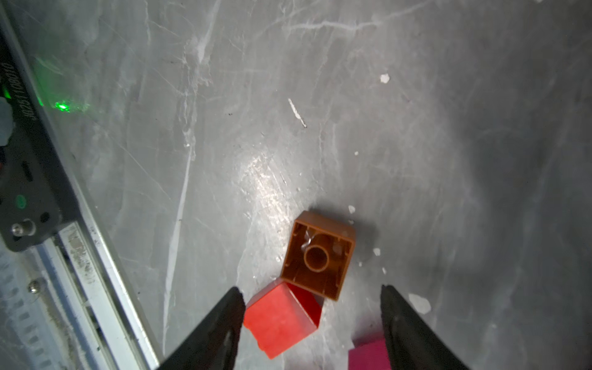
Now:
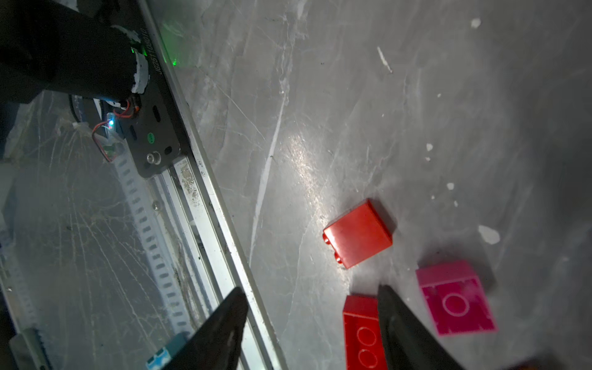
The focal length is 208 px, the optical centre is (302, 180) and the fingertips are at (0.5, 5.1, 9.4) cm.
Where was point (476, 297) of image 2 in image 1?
out of view
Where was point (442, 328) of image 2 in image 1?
out of view
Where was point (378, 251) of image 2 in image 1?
[304, 336]
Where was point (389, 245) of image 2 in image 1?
[315, 329]
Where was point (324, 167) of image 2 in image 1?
[242, 232]
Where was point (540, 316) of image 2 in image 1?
out of view
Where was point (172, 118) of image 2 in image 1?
[49, 176]
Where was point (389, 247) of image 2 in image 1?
[315, 330]
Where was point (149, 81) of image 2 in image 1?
[15, 130]
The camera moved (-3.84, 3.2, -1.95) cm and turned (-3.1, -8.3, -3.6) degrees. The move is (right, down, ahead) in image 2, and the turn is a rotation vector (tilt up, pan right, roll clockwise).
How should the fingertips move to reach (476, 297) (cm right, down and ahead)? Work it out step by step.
In image 1: out of view, so can't triangulate
Depth by eye ≈ 12.0 cm
Right of the camera ≈ 10.0 cm
Down from the camera ≈ 6.4 cm
From the fingertips = (right, down, depth) − fingertips = (10.0, 6.4, 12.0) − (0.5, 5.1, 9.4) = (9.5, 1.3, 2.6) cm
Between the fingers? no
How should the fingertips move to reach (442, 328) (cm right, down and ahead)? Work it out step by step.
In image 1: out of view, so can't triangulate
Depth by eye ≈ 12.6 cm
Right of the camera ≈ 8.5 cm
Down from the camera ≈ 8.4 cm
From the fingertips = (right, down, depth) − fingertips = (8.5, 8.4, 12.6) − (0.5, 5.1, 9.4) = (8.0, 3.3, 3.2) cm
Between the fingers? no
